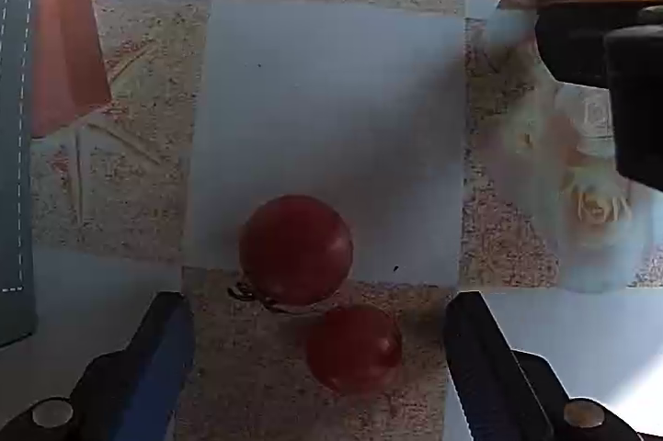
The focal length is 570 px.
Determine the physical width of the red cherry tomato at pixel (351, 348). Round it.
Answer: Approximately 2 centimeters.
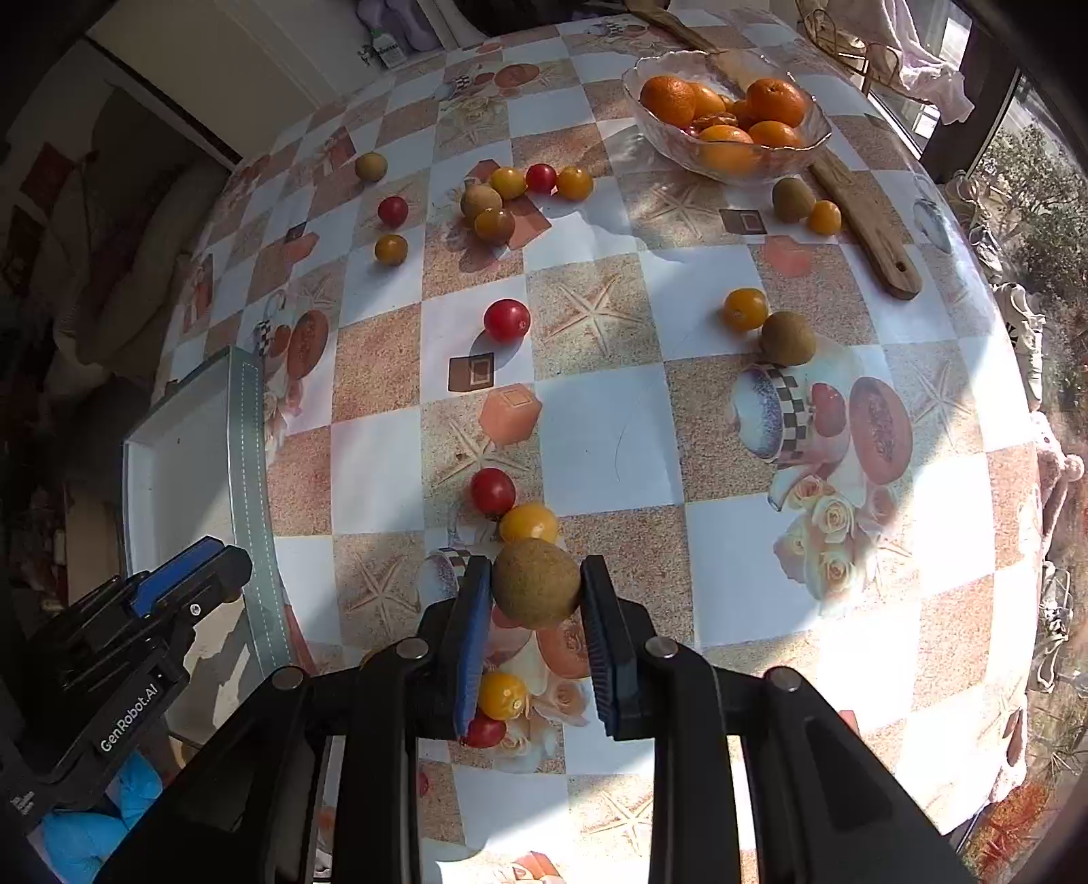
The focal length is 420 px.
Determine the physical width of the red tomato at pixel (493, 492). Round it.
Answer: Approximately 2 centimeters.
